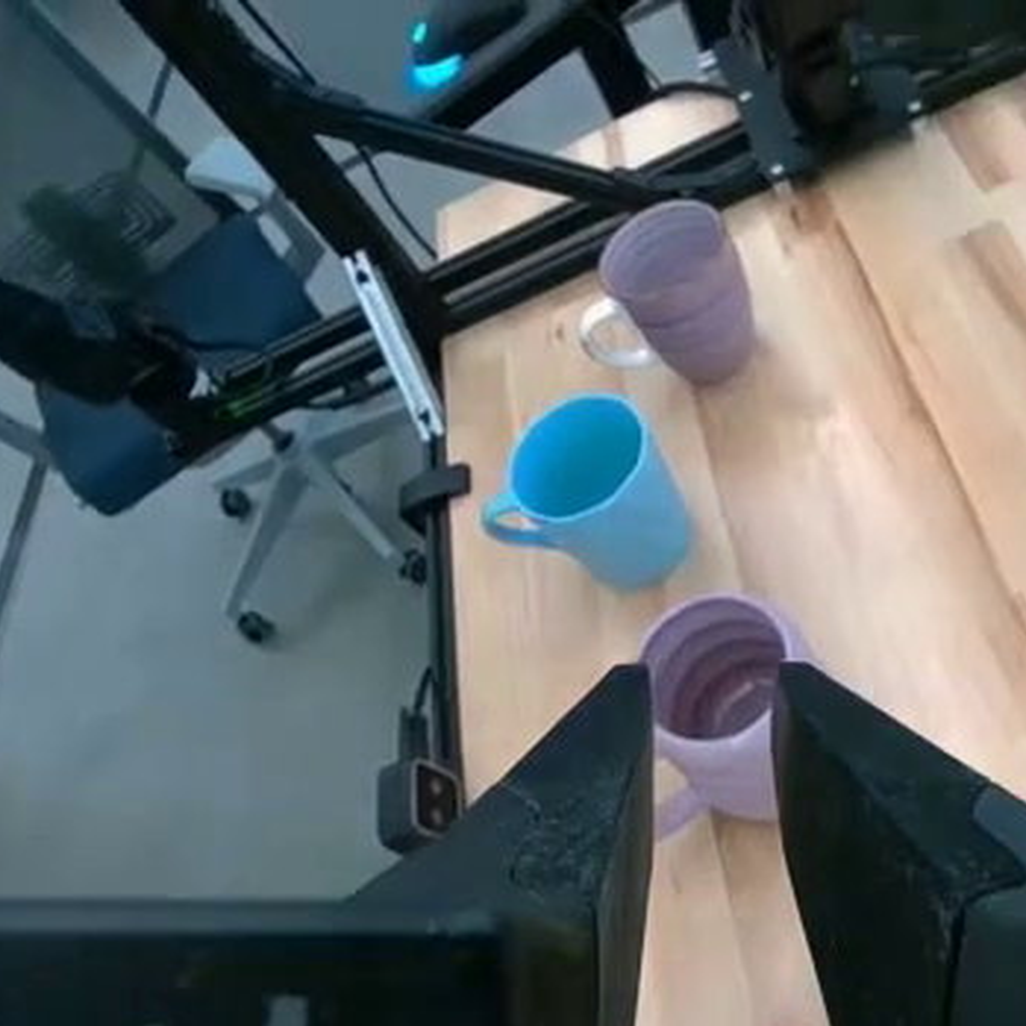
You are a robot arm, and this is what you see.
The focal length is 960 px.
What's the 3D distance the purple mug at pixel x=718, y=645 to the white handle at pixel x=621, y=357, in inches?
About 9.9 in.
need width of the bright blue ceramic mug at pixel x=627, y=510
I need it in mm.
About 114 mm.
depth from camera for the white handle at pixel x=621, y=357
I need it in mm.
About 650 mm.
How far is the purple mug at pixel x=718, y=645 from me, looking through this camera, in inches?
About 18.9 in.
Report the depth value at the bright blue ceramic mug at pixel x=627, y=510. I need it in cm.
About 53.5 cm.
